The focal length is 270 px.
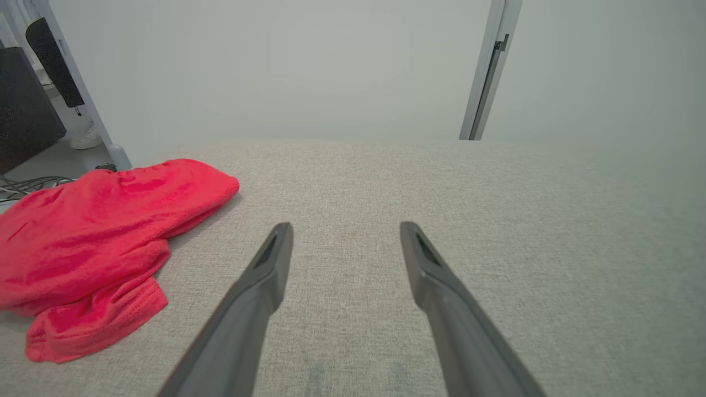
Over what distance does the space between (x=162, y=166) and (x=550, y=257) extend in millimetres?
392

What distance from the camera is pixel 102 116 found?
2.259 feet

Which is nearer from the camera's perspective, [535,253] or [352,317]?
[352,317]

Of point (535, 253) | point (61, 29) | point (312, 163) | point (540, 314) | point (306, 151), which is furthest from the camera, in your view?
point (61, 29)

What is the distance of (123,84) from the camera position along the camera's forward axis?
0.639 meters

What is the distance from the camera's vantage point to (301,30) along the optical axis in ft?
1.915

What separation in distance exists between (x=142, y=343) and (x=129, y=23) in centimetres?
69.8

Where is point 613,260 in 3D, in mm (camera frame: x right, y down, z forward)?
(219, 57, 219)

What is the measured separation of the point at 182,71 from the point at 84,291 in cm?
60.5

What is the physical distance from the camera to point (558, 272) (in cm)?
20.9

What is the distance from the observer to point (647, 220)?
0.862 feet

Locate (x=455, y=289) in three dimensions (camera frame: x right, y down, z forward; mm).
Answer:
(27, 26, 72)

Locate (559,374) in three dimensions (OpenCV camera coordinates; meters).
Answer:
(0.122, 0.107, 0.154)

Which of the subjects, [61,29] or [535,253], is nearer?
[535,253]

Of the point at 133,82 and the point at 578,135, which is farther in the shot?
the point at 578,135

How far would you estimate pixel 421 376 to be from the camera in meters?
0.156

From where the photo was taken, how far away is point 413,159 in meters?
0.369

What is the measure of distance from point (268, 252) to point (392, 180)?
0.791 feet

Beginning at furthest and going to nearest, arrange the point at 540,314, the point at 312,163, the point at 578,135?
the point at 578,135, the point at 312,163, the point at 540,314

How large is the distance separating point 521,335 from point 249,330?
0.591 ft

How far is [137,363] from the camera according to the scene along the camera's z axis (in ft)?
0.531

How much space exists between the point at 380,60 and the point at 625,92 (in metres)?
0.621

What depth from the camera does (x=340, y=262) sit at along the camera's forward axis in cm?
21.8
